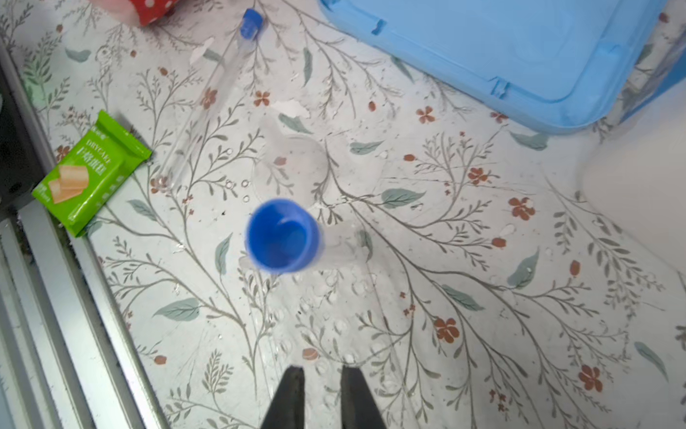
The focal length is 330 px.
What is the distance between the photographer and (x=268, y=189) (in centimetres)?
24.6

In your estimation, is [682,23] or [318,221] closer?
[318,221]

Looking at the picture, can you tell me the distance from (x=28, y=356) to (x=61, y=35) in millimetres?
262

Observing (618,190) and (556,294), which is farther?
(556,294)

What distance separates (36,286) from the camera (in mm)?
236

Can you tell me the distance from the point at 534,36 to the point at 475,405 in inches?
10.05

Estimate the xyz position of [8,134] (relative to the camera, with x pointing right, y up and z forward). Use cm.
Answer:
(-27.7, 6.2, 25.0)

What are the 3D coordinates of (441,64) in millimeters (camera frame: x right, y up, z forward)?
(76, 111, 257)

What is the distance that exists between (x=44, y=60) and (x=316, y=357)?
342 millimetres

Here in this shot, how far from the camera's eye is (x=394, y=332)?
0.222 meters

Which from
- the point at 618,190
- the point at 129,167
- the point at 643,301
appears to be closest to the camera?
the point at 618,190

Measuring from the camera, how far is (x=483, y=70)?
255 mm

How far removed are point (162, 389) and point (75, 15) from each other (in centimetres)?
32.4

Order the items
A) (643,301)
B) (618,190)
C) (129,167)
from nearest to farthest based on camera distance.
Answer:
(618,190), (643,301), (129,167)

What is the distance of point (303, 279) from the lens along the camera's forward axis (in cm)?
23.0

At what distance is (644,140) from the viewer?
0.577 feet

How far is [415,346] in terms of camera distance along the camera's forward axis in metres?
0.220

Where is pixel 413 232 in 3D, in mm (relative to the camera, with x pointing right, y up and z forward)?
(49, -11, 236)

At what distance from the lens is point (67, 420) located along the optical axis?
0.702ft

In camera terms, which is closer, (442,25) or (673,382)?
(673,382)

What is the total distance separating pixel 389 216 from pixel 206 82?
18.6 cm

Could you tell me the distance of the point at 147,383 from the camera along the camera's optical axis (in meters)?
0.219

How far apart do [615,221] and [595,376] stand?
3.64 inches
